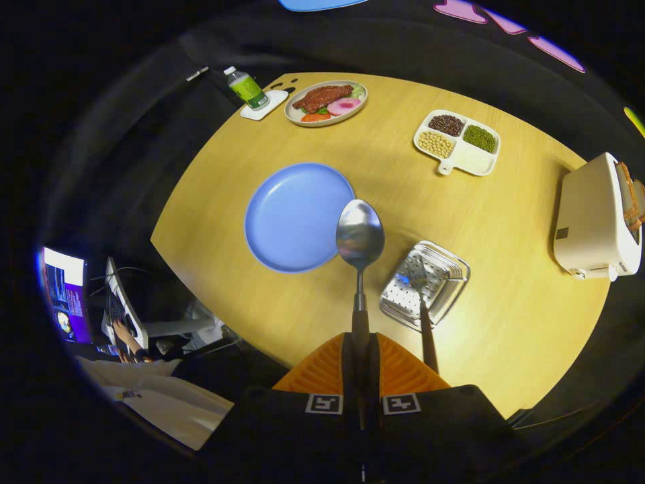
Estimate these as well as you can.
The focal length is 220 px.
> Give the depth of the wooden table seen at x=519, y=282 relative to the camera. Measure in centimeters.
From the viewpoint of this photo, the wooden table seen at x=519, y=282 is 23.0cm away.
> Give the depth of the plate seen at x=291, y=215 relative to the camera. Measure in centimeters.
From the viewpoint of this photo, the plate seen at x=291, y=215 is 37.2cm away.
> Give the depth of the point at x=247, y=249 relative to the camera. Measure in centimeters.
From the viewpoint of this photo, the point at x=247, y=249 is 39.4cm away.
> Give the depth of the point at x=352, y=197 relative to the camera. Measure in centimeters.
From the viewpoint of this photo, the point at x=352, y=197 is 33.0cm away.
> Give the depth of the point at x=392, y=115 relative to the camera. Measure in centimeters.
From the viewpoint of this photo, the point at x=392, y=115 is 37.6cm away.
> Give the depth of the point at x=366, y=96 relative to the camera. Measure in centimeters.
From the viewpoint of this photo, the point at x=366, y=96 is 37.6cm away.
